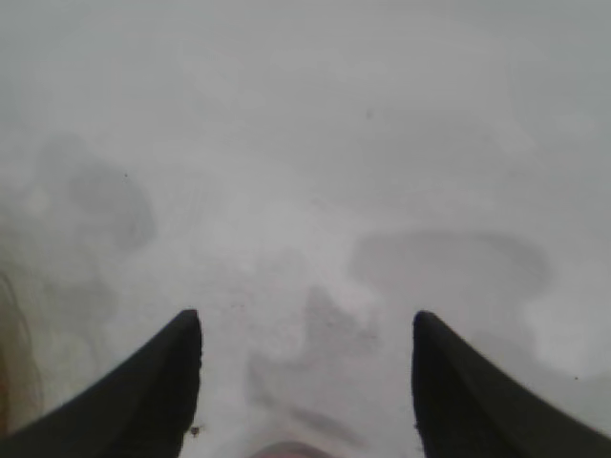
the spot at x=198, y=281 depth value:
291 millimetres.
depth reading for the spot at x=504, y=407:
80 millimetres.
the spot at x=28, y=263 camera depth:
327 millimetres.
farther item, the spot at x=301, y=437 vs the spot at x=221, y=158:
The spot at x=221, y=158.
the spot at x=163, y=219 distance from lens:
306 millimetres.
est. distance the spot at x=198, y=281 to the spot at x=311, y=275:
70 millimetres.
